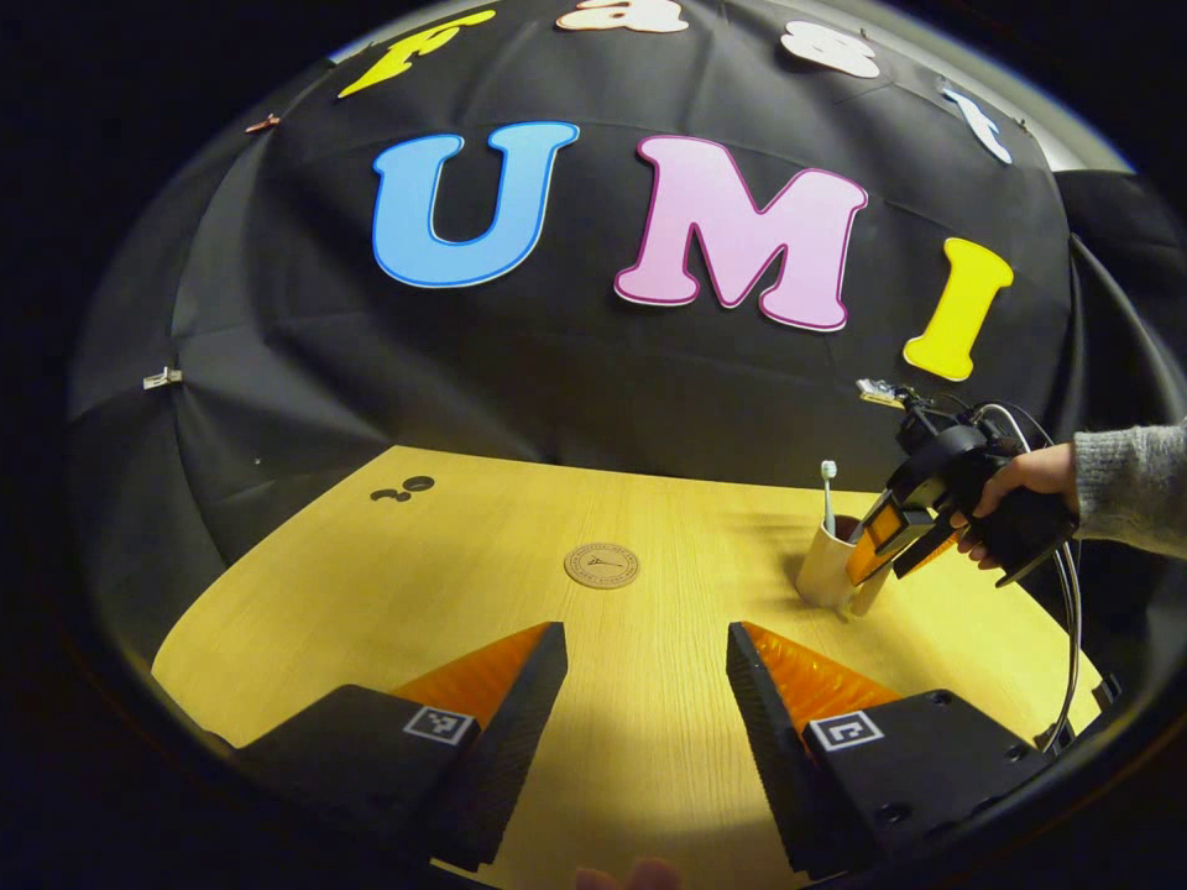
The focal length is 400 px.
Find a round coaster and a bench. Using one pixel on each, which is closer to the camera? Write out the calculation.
Round coaster: pixel (602, 565), depth ≈ 46.4 cm
Bench: pixel (458, 581), depth ≈ 38.6 cm
Comparison: 38.6 < 46.4
Answer: bench
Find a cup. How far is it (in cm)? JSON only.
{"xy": [826, 571], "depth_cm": 40.2}
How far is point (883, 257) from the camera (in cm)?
48.7
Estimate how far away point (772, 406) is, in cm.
63.1
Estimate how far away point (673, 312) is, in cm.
53.4
